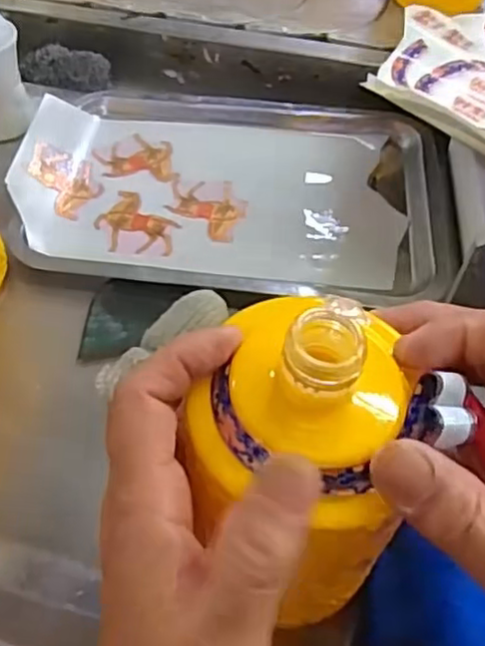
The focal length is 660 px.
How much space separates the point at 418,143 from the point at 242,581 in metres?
0.425

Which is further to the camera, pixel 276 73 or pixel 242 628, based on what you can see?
pixel 276 73

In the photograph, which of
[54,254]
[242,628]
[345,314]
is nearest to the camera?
[242,628]

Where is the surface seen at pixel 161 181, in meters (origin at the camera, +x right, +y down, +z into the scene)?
(-0.065, -0.113, 0.515)

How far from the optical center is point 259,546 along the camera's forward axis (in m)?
0.193

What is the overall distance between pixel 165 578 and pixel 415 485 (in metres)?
0.079

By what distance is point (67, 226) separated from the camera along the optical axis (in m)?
0.475

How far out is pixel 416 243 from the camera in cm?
47.6

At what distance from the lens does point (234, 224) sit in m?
0.491

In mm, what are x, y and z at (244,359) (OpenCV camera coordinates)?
(0, 12, 233)

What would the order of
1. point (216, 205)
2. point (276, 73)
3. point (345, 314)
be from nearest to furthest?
point (345, 314) → point (216, 205) → point (276, 73)

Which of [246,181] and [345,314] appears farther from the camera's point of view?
[246,181]

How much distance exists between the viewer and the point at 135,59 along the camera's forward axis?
585 mm

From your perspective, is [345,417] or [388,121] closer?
[345,417]

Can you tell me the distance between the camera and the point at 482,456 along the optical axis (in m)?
0.227

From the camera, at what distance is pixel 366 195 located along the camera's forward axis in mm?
510

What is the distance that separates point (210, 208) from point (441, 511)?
339mm

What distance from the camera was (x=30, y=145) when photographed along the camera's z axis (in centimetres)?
49.3

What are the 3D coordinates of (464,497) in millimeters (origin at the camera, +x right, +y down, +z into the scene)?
(63, 49, 202)

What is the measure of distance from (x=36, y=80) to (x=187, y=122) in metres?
0.156

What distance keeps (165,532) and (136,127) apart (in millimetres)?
413

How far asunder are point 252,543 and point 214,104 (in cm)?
43.9

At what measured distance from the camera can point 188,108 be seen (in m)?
0.551
